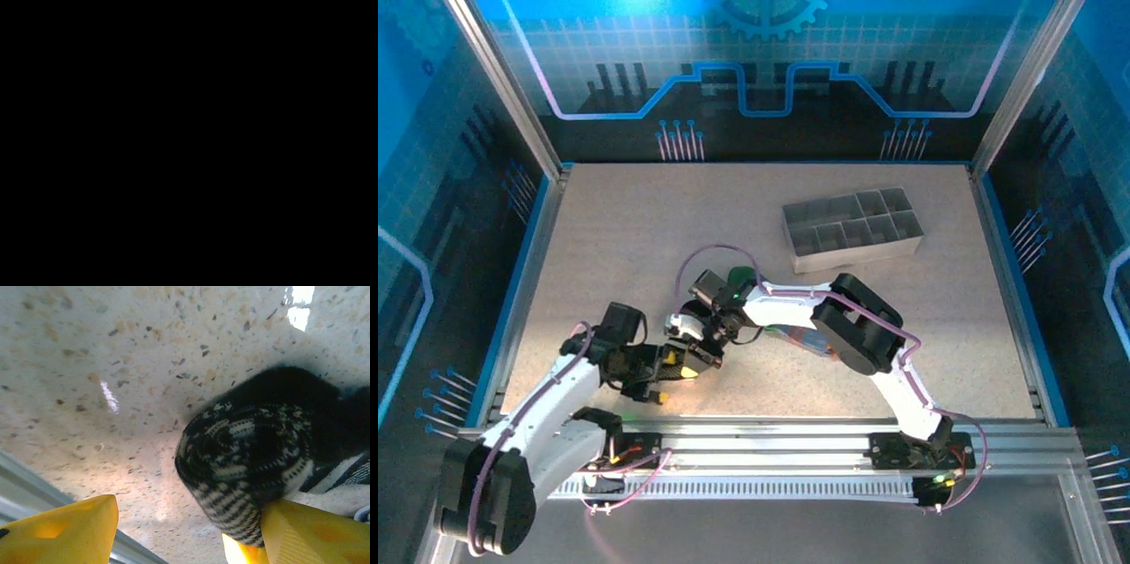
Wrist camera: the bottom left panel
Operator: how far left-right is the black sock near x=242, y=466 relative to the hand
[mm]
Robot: 19 right
